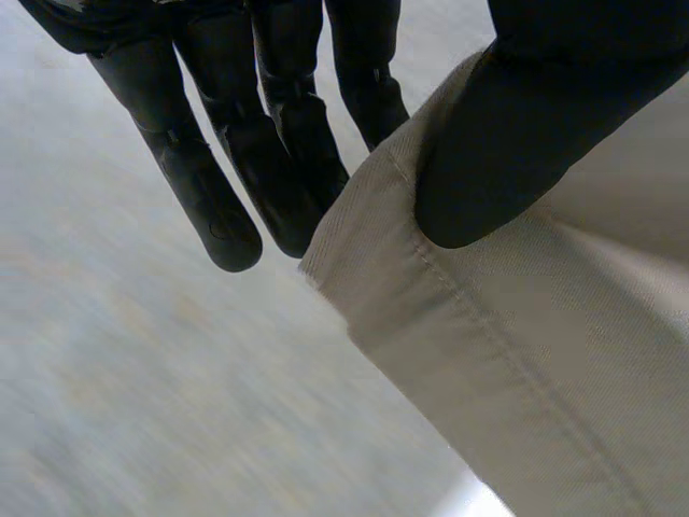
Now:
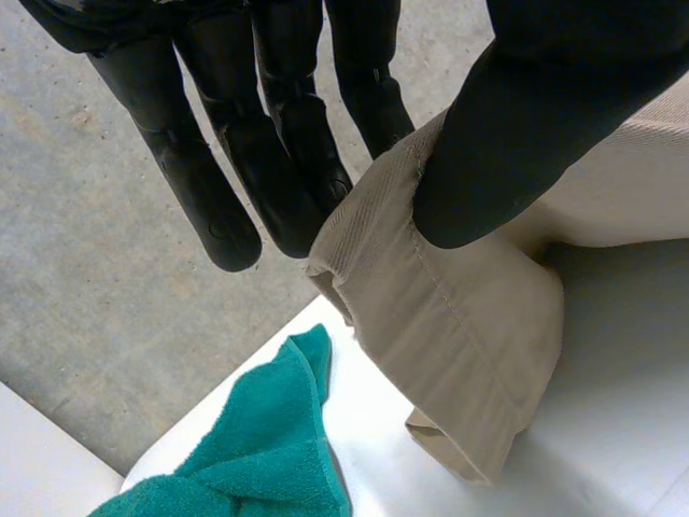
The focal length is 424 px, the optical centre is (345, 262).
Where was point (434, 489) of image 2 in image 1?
out of view
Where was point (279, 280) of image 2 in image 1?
[411, 484]
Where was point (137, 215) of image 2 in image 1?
[245, 415]
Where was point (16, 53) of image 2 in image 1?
[133, 251]
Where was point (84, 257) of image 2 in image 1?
[184, 472]
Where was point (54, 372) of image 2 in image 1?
out of view
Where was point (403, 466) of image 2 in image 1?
out of view
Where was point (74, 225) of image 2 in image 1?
[176, 432]
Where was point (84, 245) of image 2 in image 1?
[185, 456]
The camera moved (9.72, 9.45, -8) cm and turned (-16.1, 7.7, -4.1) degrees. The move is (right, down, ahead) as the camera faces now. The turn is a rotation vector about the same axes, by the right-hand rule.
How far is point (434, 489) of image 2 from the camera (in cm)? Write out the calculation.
In image 1: out of view, so can't triangulate
Estimated depth: about 24.9 cm
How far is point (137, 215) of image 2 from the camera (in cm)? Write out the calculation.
In image 1: (245, 415)
Lens distortion: small
With the camera's turn undone = (245, 415) rotated by (16.1, -7.7, 4.1) degrees = (183, 284)
Parallax in y = 284 - 215 = 69 px
Pixels from centre = 284 - 262 = 22 px
Depth = (focal length * move down - pixels from centre * move ahead) / parallax = (424 * 9.45 - 22 * (-8)) / 69 = (4006.8 - (-176)) / 69 = 4182.8 / 69 = 60.6 cm
